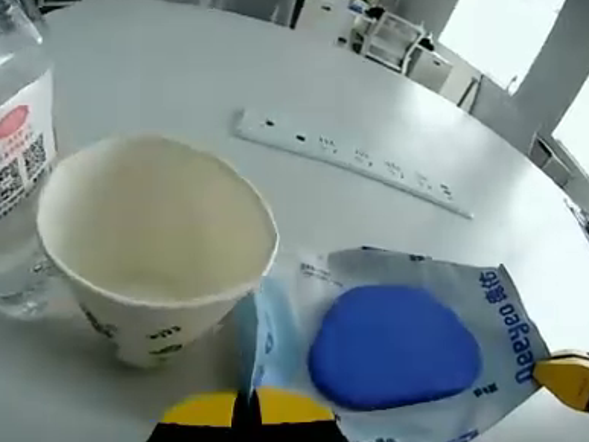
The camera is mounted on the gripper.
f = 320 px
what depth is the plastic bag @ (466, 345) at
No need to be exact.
Roughly 18 centimetres.
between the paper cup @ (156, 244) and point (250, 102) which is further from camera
I'd go with point (250, 102).
